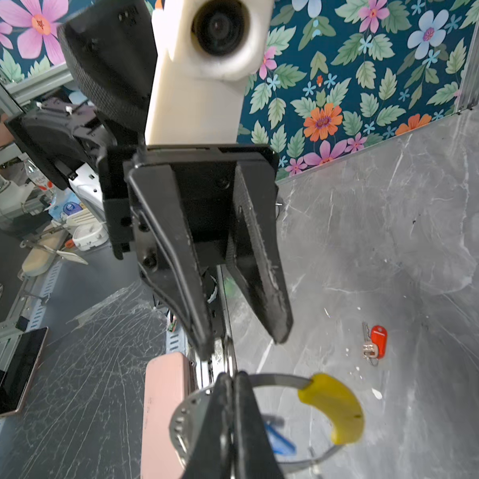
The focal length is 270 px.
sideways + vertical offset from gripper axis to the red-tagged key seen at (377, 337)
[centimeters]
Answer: right by 22.4 cm and down by 23.2 cm
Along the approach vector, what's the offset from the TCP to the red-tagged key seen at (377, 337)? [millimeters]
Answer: 233 mm
